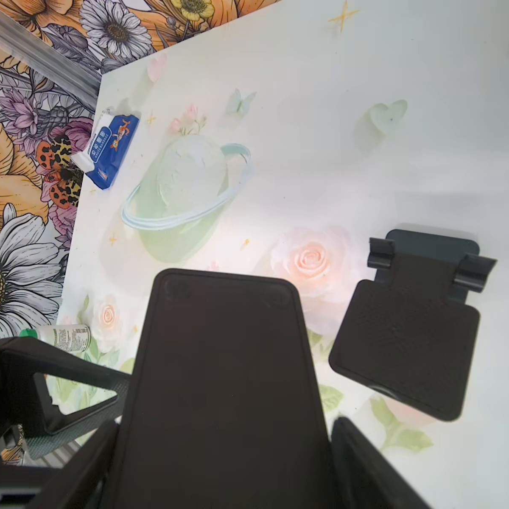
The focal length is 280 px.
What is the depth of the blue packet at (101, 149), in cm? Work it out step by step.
Actual size ~ 12.2 cm
Edges: (88, 176), (119, 115)
Size in pixels = sqrt((119 - 88)**2 + (176 - 115)**2) = 68 px
Depth = focal length * actual size / size in pixels = 280 * 12.2 / 68 = 50.2 cm
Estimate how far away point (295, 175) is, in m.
0.344
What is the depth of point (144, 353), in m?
0.106
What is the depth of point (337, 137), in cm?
32.1
